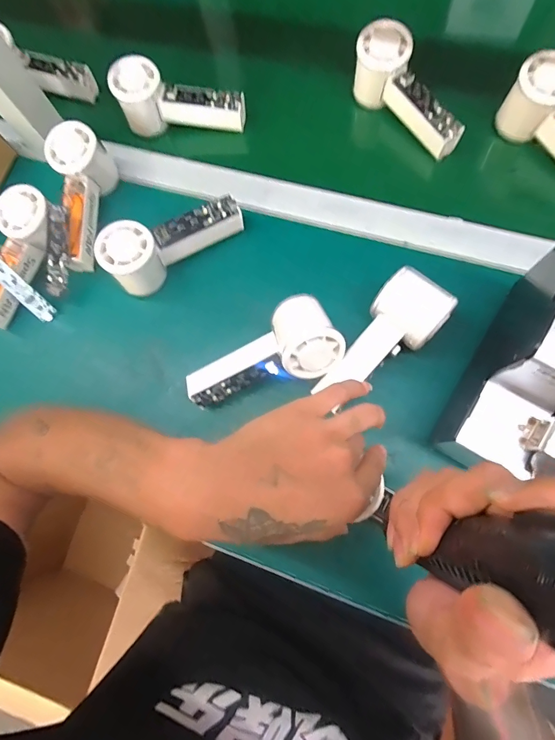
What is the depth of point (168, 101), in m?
0.432
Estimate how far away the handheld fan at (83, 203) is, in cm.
42.9
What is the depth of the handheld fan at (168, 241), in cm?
40.9
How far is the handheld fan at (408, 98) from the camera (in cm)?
41.9
